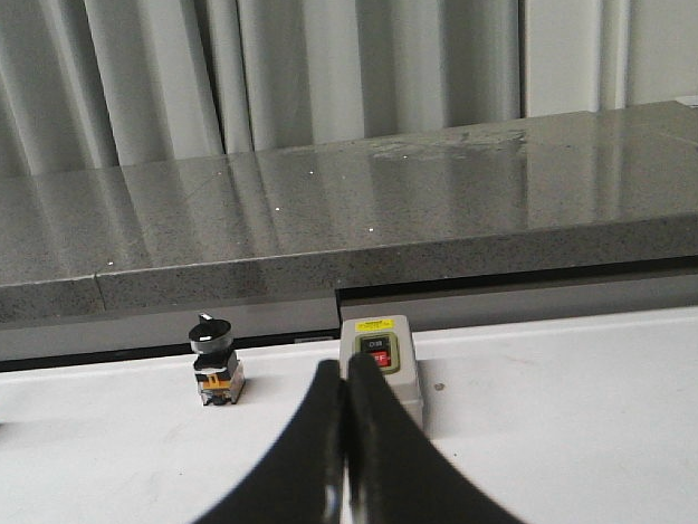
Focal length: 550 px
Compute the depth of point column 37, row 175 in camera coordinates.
112.1 centimeters from the camera.

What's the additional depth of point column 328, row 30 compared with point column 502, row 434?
Point column 328, row 30 sits 66.0 centimeters further back.

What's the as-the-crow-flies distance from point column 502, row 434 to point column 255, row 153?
The distance is about 82.3 centimeters.

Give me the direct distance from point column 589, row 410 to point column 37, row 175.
Straight line: 111.5 centimeters.

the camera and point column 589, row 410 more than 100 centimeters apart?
no

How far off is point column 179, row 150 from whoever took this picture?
Estimated at 113.5 centimeters.

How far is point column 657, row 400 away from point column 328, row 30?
Just about 88.9 centimeters.

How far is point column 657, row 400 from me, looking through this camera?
Roughly 41.3 centimeters.

